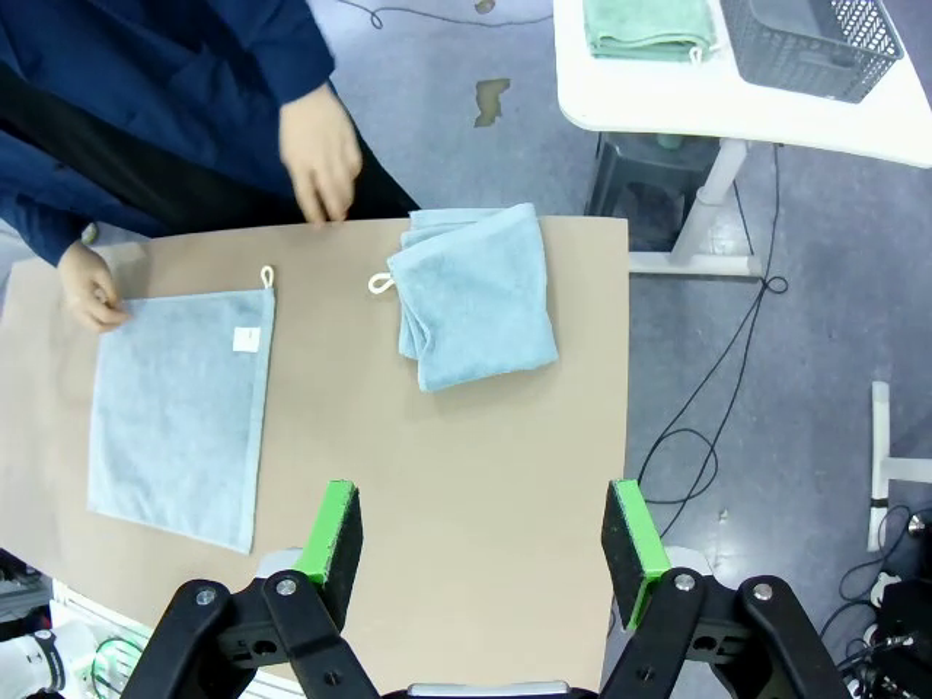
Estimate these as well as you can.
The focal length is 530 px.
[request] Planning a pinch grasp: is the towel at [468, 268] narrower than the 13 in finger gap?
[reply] yes
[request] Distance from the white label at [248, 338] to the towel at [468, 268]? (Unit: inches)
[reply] 12.0 in
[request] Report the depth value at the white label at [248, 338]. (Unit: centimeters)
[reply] 64.9 cm
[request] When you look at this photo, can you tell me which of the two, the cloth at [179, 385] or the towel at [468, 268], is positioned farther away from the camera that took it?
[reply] the cloth
